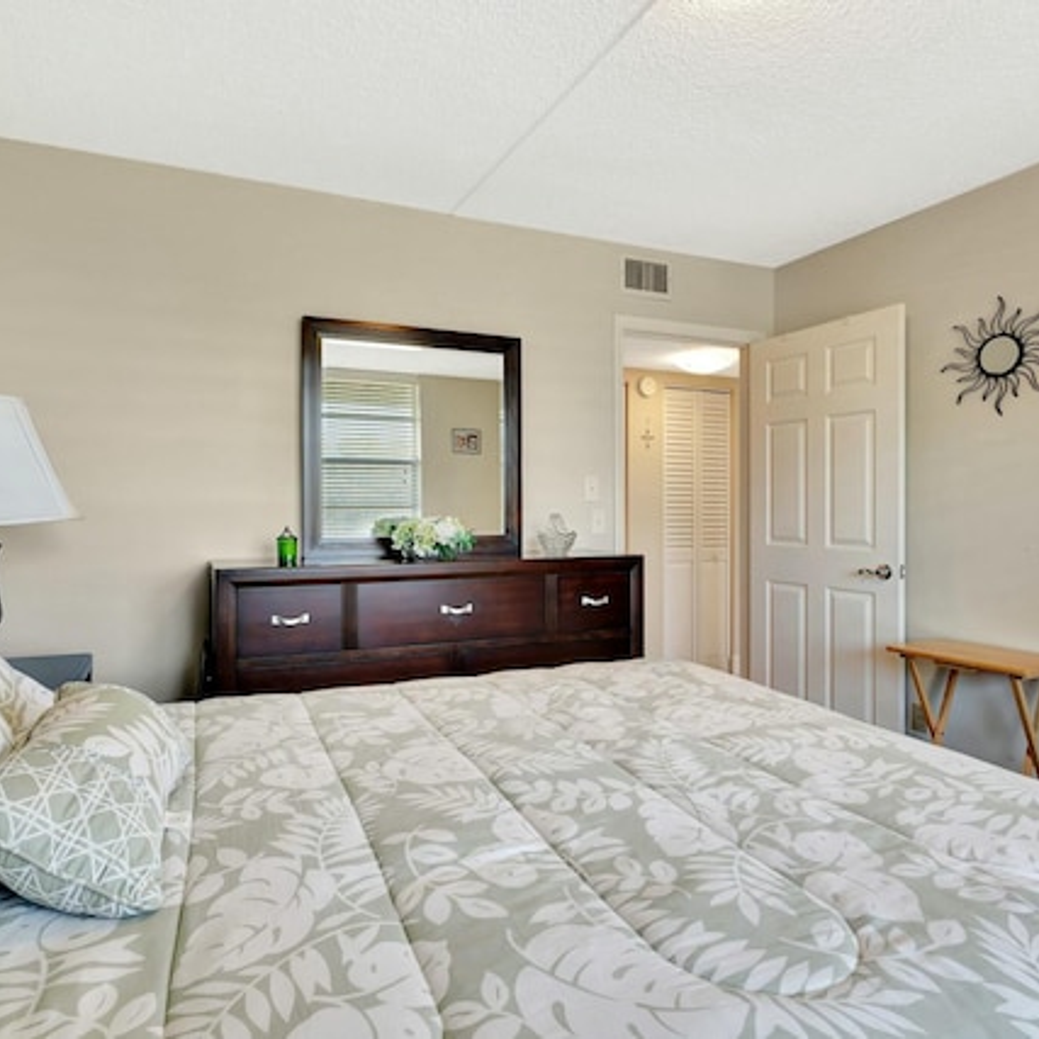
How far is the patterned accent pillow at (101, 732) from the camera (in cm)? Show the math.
Opposite edges: (41, 717), (184, 770)
True span ≈ 23.4 cm
Span in pixels = √((184 − 41)² + (770 − 717)²) = 153 px
Focal length ≈ 720 px
Depth = focal length × true span ÷ span in pixels = 720 × 23.4 ÷ 153 = 110.1 cm
